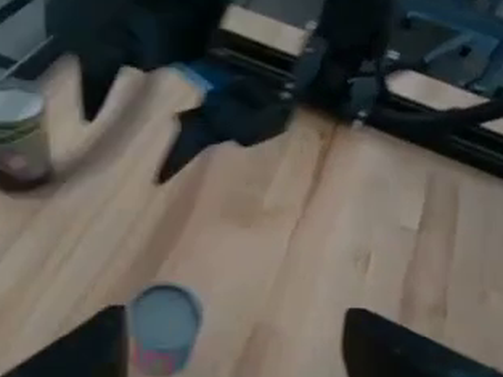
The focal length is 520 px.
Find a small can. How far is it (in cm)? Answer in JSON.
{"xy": [10, 106], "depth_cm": 51.3}
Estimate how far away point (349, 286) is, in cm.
56.9
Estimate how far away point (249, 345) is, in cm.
50.6
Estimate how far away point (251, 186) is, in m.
0.635
